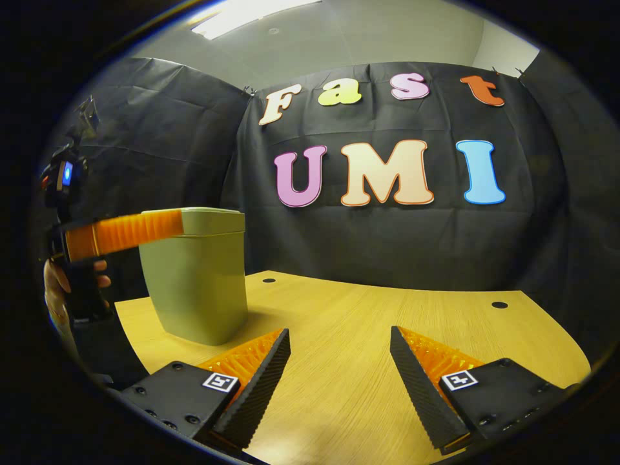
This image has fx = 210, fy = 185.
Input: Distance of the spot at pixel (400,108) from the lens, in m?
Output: Approximately 0.682 m
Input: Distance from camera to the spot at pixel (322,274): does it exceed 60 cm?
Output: Yep
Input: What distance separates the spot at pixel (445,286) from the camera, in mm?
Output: Approximately 613 mm
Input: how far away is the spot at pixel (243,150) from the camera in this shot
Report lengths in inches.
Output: Approximately 44.4 in
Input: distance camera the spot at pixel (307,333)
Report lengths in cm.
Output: Approximately 39.3 cm
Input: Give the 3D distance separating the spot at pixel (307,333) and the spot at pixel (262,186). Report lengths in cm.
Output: Approximately 86.9 cm
